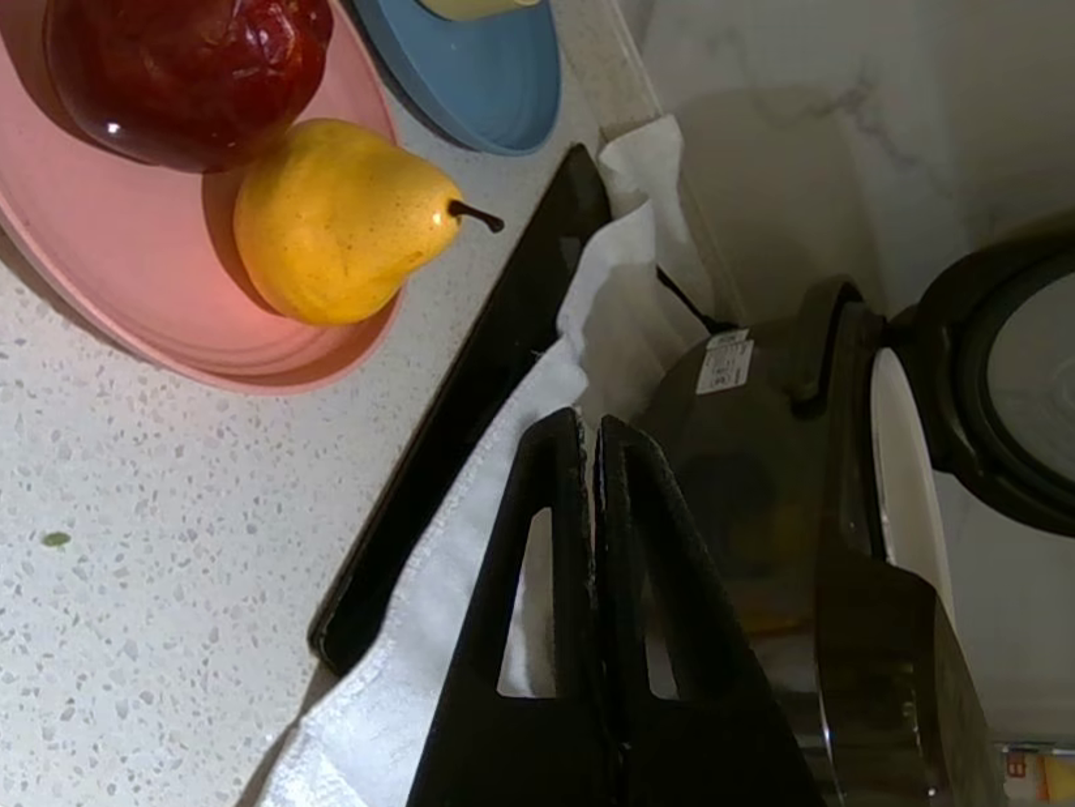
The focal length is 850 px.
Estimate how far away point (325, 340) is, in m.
0.36
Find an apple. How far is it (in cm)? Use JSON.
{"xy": [188, 76], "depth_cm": 24.6}
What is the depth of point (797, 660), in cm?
38.0
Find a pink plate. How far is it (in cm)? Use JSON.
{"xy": [119, 226], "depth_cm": 29.0}
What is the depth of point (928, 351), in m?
0.58
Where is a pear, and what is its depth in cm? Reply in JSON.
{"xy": [351, 210], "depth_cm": 29.9}
